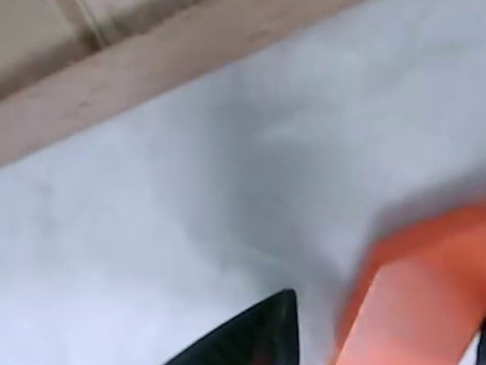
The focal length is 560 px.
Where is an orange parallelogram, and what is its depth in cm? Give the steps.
Location: (437, 304)
Edges: (362, 268), (475, 335)
Size in the image = √((475 − 362)² + (335 − 268)²) = 131 px
Real size ≈ 2.9 cm
Distance from the camera = focal length × real size ÷ size in the image = 560 × 2.9 ÷ 131 = 12.4 cm
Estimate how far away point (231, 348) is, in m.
0.106
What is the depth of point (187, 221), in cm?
11.5
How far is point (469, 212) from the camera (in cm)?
11.0
